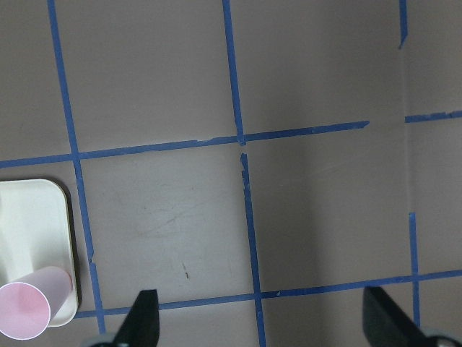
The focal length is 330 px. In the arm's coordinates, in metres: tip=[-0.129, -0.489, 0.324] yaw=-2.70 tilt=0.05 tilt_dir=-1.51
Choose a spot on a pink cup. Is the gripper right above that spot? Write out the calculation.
Pink cup: at (25, 310)
Spot straight below the gripper: (239, 198)
Gap right in the image ≈ -0.301 m
Gap up in the image ≈ -0.144 m
Image right, in the arm's axes = (cos(yaw), sin(yaw)) = (cos(-2.70), sin(-2.70)) = (-0.904, -0.427)
Image up, in the arm's axes = (-sin(yaw), cos(yaw)) = (0.427, -0.904)
Move = gap right × image right + gap up × image up = -0.301 × (-0.904, -0.427) + (-0.144) × (0.427, -0.904) = (0.211, 0.259) m
Target = tip + move = (-0.129, -0.489) + (0.211, 0.259) = (0.082, -0.230) m
Length of the move = √(0.211² + 0.259²) = 0.334 m
Lined up (within 0.02 m)? 0.334 ≥ 0.02, so no
